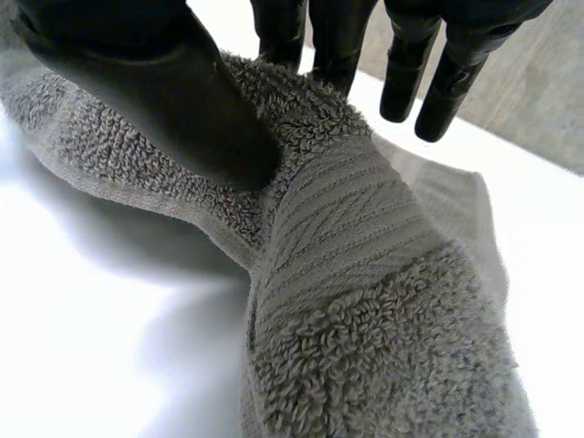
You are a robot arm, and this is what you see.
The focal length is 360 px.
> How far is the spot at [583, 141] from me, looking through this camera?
56.3 cm.
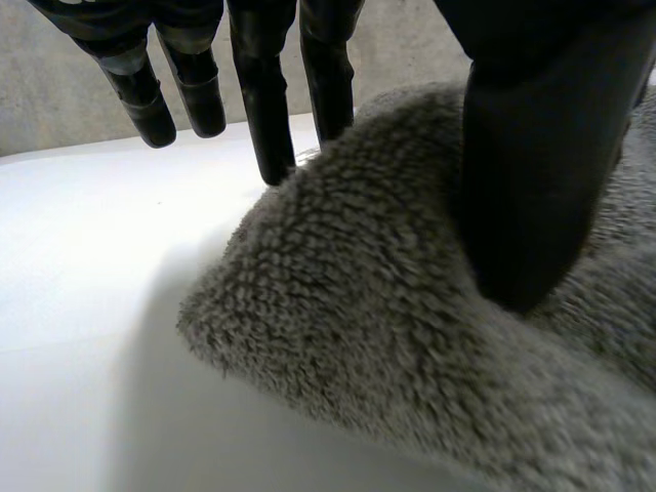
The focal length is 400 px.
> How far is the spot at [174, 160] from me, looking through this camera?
48.4 cm.
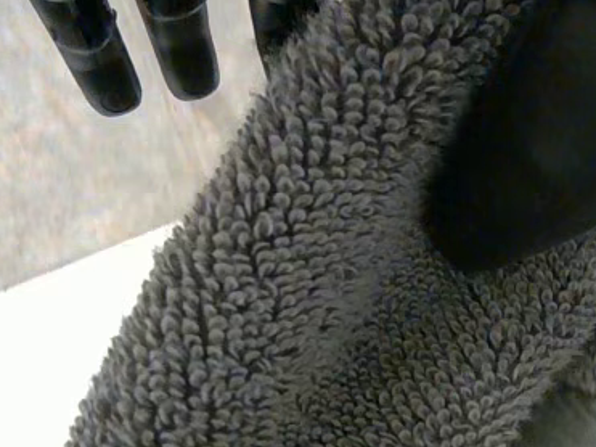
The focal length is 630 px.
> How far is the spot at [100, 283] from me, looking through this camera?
60.3 cm.
